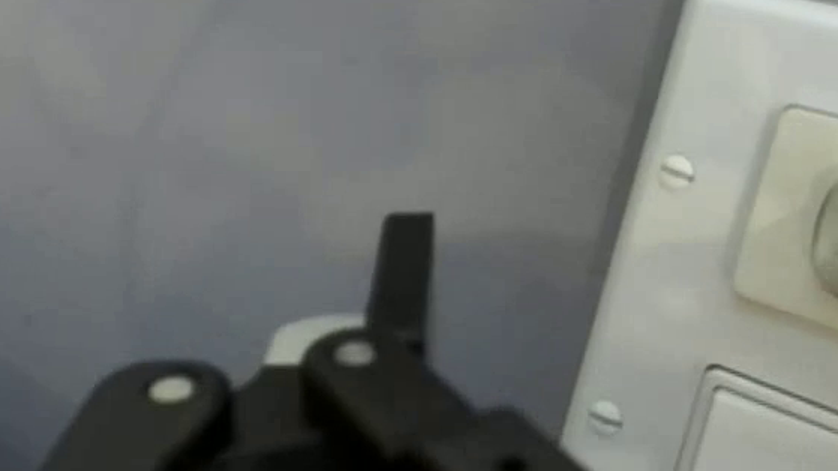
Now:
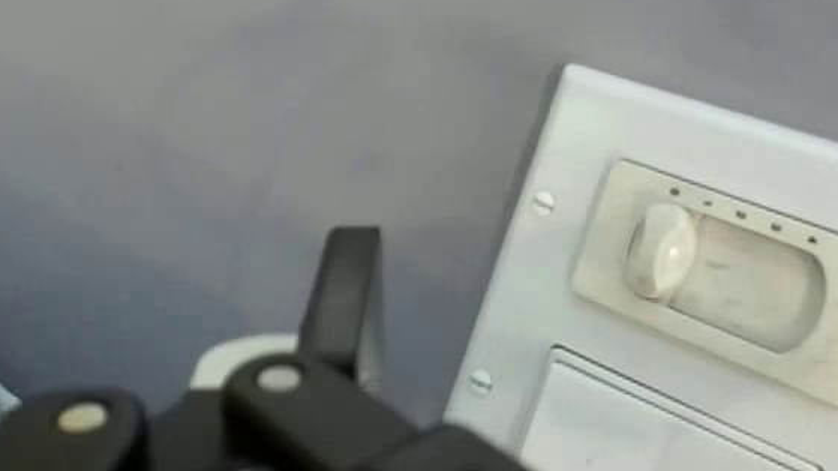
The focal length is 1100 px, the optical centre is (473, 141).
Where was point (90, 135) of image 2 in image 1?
[39, 117]
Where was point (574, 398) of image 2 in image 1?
[751, 437]
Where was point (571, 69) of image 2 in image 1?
out of view
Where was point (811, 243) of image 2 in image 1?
out of view
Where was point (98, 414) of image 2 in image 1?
on the gripper
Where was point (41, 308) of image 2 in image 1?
out of view
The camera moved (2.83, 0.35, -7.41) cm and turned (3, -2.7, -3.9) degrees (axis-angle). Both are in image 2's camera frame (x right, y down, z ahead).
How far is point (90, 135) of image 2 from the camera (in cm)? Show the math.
In image 1: (39, 117)
Lens distortion: small
Without the rotation = (39, 117) rotated by (-3, 2.7, 3.9) degrees = (99, 147)
Parallax in y = 147 - 135 = 12 px
Pixels from centre = 147 - 141 = 6 px
Depth = (focal length * move down - pixels from centre * move ahead) / parallax = (1100 * 0.35 - 6 * (-7.41)) / 12 = (385 - (-44.46)) / 12 = 429.46 / 12 = 35.8 cm
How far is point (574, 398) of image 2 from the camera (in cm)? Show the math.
In image 1: (751, 437)
Lens distortion: small
Without the rotation = (751, 437) rotated by (-3, 2.7, 3.9) degrees = (788, 525)
Parallax in x = 788 - 574 = 214 px
Pixels from centre = 788 - 473 = 315 px
Depth = (focal length * move right - pixels from centre * move ahead) / parallax = (1100 * 2.83 - 315 * (-7.41)) / 214 = (3113 - (-2334.15)) / 214 = 5447.15 / 214 = 25.5 cm
